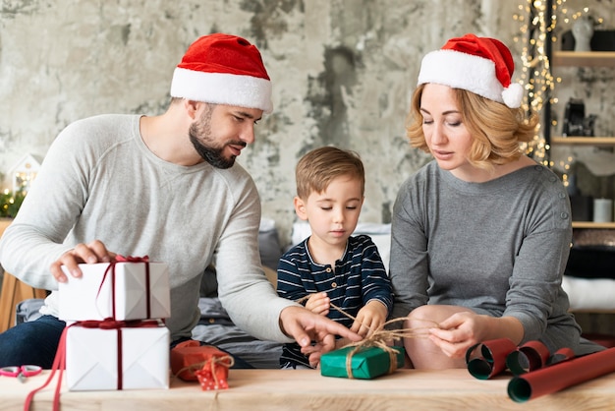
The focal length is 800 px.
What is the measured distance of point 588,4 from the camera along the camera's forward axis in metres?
4.70

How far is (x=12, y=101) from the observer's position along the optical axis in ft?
14.7

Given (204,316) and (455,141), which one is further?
(204,316)

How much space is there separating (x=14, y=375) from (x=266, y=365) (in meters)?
1.01

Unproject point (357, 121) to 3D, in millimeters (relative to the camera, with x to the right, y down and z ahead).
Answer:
(288, -487, 4637)

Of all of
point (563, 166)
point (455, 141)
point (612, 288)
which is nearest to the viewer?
point (455, 141)

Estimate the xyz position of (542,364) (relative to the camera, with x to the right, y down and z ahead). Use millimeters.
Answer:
(426, 287, 1447)

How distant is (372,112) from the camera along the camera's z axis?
4641mm

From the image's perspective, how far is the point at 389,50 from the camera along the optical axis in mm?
4633

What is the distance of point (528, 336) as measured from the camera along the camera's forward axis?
1869 millimetres

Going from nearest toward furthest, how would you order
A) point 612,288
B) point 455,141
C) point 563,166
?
point 455,141 < point 612,288 < point 563,166

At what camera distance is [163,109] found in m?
4.55

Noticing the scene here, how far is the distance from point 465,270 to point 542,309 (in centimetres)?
25

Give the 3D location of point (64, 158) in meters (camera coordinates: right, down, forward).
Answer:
(-0.62, -0.12, 2.04)

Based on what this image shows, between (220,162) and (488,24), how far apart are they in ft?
9.89

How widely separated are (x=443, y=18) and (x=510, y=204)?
276cm

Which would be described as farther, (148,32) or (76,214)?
(148,32)

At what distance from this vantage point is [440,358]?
6.08 feet

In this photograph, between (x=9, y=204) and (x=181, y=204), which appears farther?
(x=9, y=204)

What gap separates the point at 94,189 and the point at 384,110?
2.83m

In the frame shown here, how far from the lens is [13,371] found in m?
1.47

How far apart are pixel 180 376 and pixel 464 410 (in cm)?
51

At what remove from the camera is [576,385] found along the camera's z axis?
1427 millimetres
